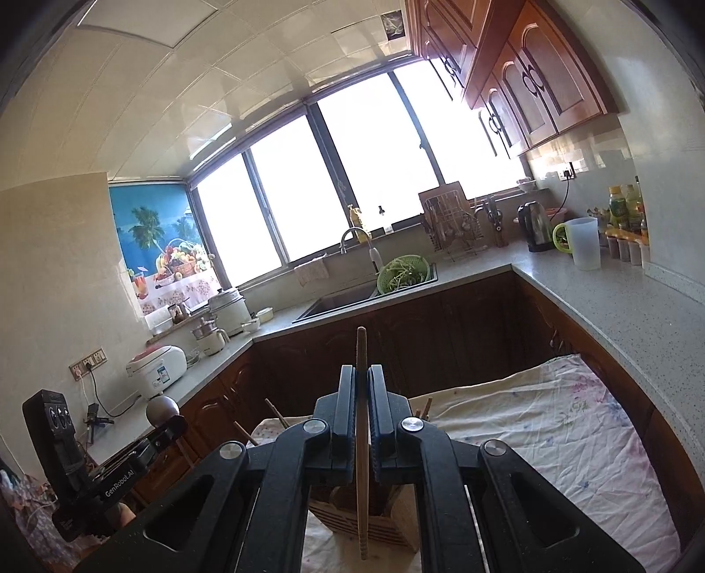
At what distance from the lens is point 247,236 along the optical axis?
6.942ft

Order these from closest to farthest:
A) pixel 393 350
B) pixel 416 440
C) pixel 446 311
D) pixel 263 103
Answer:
pixel 416 440 → pixel 446 311 → pixel 393 350 → pixel 263 103

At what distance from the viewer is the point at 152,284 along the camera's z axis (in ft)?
5.03

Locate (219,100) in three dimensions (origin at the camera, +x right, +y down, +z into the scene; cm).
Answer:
(-86.7, -126.3, 117.7)

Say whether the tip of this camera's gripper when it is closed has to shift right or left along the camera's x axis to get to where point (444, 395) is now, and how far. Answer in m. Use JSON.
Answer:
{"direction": "right", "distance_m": 0.171}

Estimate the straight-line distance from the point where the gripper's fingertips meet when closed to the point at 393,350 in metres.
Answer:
1.20

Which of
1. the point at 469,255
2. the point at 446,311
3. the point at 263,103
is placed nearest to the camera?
the point at 446,311

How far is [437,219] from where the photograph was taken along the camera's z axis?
1.40m

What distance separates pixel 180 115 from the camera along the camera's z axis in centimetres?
109.5

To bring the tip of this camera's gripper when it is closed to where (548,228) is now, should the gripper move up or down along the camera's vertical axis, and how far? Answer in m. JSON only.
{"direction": "up", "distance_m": 0.366}

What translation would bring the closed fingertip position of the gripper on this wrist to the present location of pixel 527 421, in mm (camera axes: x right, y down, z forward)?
(286, 166, 233)

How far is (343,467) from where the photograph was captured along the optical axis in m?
0.07

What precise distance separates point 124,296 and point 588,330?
2.09m

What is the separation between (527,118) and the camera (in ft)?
2.50

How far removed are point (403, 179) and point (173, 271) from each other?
1.85 metres

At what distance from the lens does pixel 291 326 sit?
140.5cm

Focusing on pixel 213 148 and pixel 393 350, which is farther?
pixel 213 148

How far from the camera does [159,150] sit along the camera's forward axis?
1.33 meters

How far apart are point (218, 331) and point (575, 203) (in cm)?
214.4

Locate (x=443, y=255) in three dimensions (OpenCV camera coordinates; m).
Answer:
(0.497, -0.272, 1.524)

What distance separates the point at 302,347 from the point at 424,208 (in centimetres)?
102.2

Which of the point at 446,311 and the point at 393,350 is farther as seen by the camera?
the point at 393,350

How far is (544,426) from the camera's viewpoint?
33.1 cm

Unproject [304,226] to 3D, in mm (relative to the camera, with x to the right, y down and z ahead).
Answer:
(-413, -581, 1995)

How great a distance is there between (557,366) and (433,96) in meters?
1.89

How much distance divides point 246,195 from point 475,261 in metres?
1.82

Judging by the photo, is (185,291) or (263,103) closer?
(263,103)
